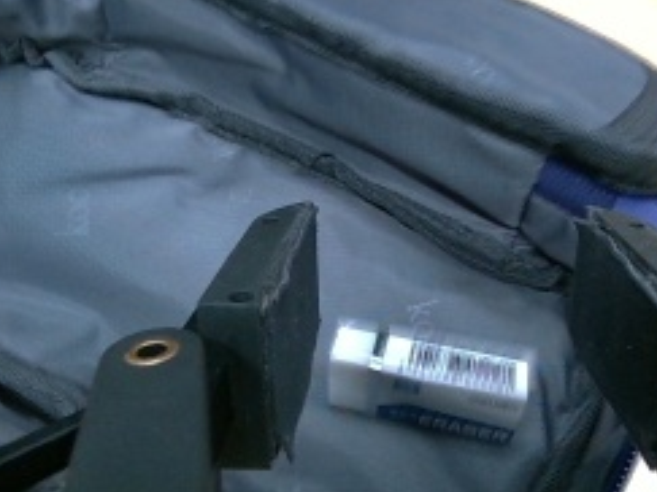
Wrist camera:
1. What does the white eraser @ 431,377 measure across?
2.2 centimeters
